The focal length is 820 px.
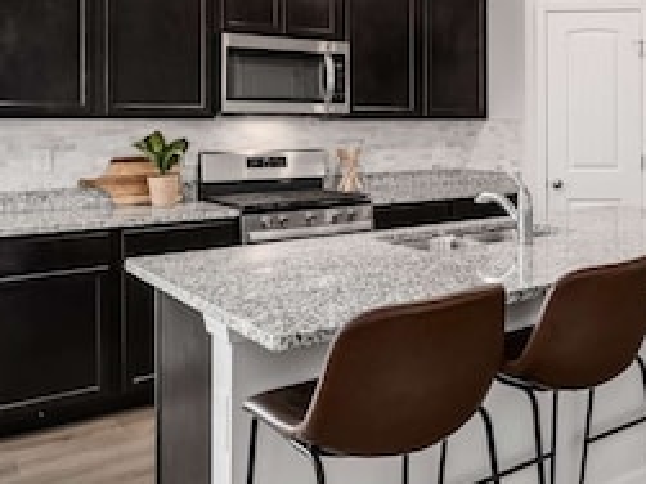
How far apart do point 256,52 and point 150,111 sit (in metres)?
0.66

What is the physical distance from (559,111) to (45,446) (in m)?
3.29

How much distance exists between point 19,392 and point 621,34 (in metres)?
3.73

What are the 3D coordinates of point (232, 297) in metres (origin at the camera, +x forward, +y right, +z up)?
(2.08, -0.20, -0.12)

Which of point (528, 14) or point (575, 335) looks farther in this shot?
point (528, 14)

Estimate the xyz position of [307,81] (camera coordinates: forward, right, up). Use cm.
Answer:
(468, -7, 92)

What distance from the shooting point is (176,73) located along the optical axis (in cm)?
432

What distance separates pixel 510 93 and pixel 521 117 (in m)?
0.18

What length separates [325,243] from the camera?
2899 mm

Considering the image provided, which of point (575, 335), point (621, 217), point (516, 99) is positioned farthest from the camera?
point (516, 99)

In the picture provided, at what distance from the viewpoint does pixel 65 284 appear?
386 cm

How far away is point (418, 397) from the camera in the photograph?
1736mm

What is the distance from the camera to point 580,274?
192 centimetres

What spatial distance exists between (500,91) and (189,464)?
3582 millimetres

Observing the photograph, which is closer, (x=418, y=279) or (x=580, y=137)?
(x=418, y=279)

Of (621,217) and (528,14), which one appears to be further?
(528,14)

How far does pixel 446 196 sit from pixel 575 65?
117 cm

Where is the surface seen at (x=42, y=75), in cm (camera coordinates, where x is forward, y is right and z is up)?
(401, -126, 78)

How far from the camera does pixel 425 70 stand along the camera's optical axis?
5.08 m

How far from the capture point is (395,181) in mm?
5368

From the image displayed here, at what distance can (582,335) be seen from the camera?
199cm

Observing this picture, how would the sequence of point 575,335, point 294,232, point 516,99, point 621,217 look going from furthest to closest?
1. point 516,99
2. point 294,232
3. point 621,217
4. point 575,335

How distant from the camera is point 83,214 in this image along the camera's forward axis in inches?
168
